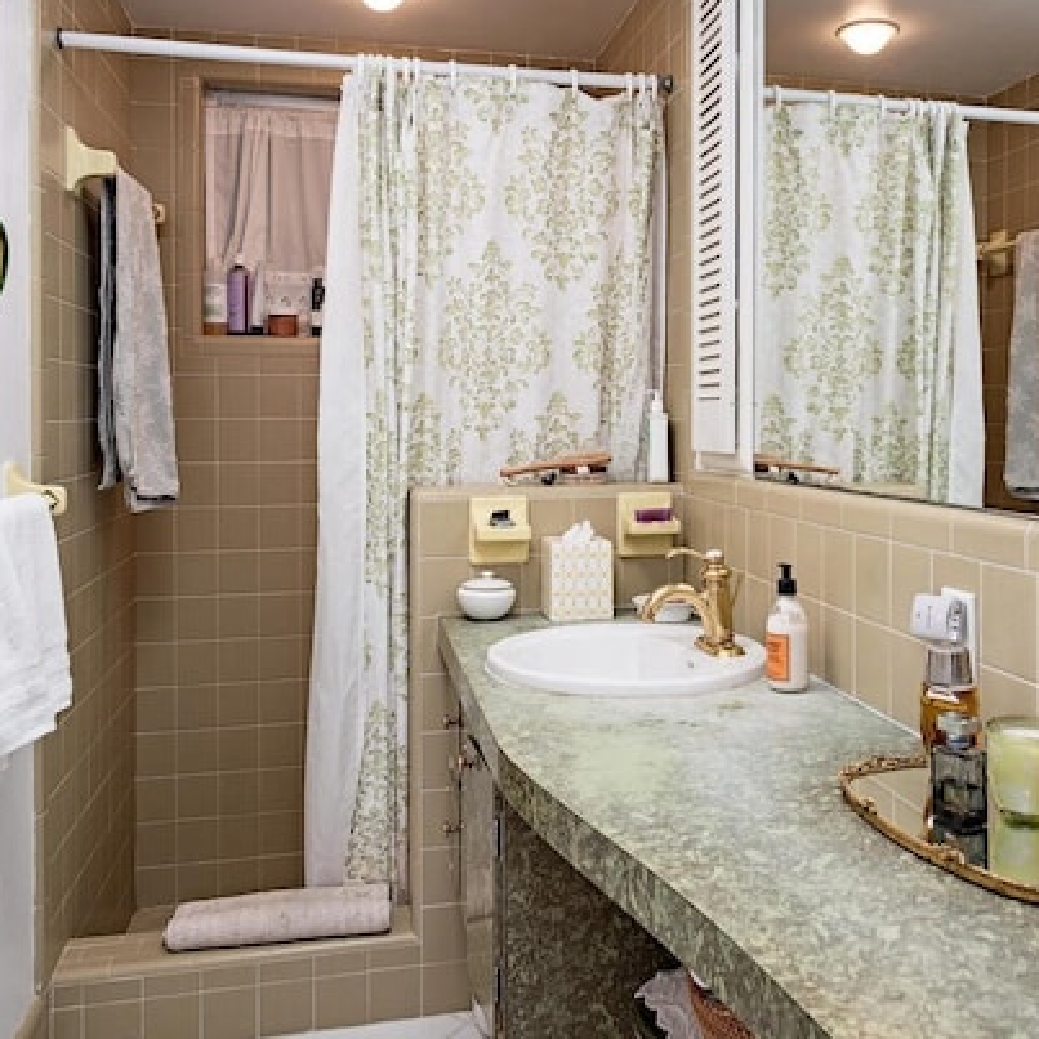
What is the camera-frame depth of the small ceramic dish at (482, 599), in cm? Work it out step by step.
Edges: (455, 596), (516, 596)
True span across the view ~ 13.1 cm
Span in the image = 516 - 455 = 61 px
Focal length ~ 1030 px
Depth = focal length * true span / span in the image = 1030 * 13.1 / 61 = 221.2 cm
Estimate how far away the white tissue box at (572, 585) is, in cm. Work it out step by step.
Edges: (559, 536), (559, 623)
True span across the view ~ 18.9 cm
Span in the image = 623 - 536 = 87 px
Depth = focal length * true span / span in the image = 1030 * 18.9 / 87 = 223.8 cm
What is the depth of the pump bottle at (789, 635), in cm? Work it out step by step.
Edges: (787, 562), (787, 693)
True span across the view ~ 21.2 cm
Span in the image = 693 - 562 = 131 px
Depth = focal length * true span / span in the image = 1030 * 21.2 / 131 = 166.7 cm
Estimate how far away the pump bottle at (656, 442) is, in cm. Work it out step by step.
Edges: (657, 389), (657, 483)
True span across the view ~ 22.3 cm
Span in the image = 483 - 389 = 94 px
Depth = focal length * true span / span in the image = 1030 * 22.3 / 94 = 244.4 cm
